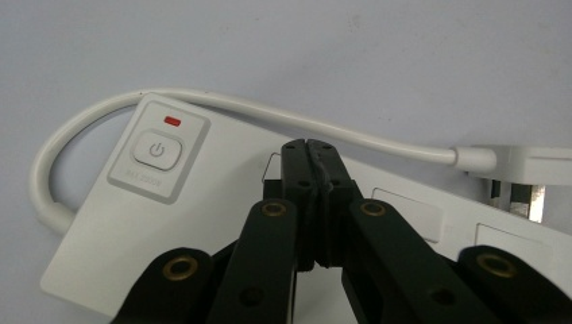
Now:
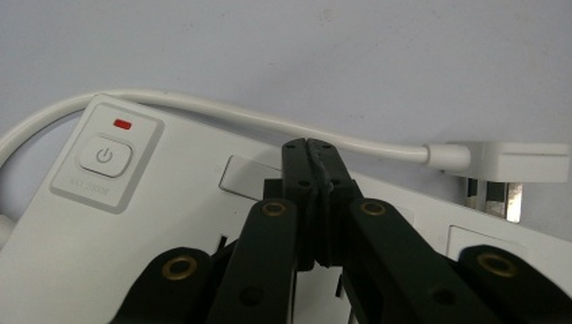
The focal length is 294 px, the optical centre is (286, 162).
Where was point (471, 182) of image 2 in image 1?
[495, 184]
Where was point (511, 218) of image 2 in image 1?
[534, 218]
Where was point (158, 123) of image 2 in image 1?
[205, 121]
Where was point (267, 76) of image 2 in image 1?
[300, 78]
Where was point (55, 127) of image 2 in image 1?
[103, 122]
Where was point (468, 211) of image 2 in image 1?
[495, 210]
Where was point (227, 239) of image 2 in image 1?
hidden
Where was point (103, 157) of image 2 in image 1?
[155, 151]
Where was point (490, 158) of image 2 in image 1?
[516, 161]
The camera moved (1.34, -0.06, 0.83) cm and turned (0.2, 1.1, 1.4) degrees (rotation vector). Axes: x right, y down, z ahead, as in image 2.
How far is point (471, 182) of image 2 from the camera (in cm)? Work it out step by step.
In image 1: (495, 184)
Lens distortion: small
Without the rotation = (495, 184) rotated by (-0.2, -1.1, -1.4) degrees = (487, 180)
Parallax in x = 487 - 471 = 16 px
Pixels from centre = 487 - 286 = 201 px
Depth = (focal length * move right - pixels from centre * move ahead) / parallax = (294 * 1.34 - 201 * 0.83) / 16 = (393.96 - 166.83) / 16 = 227.13 / 16 = 14.2 cm
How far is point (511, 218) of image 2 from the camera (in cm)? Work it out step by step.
In image 1: (534, 218)
Lens distortion: small
Without the rotation = (534, 218) rotated by (-0.2, -1.1, -1.4) degrees = (526, 212)
Parallax in x = 526 - 511 = 15 px
Pixels from centre = 526 - 286 = 240 px
Depth = (focal length * move right - pixels from centre * move ahead) / parallax = (294 * 1.34 - 240 * 0.83) / 15 = (393.96 - 199.2) / 15 = 194.76 / 15 = 13.0 cm
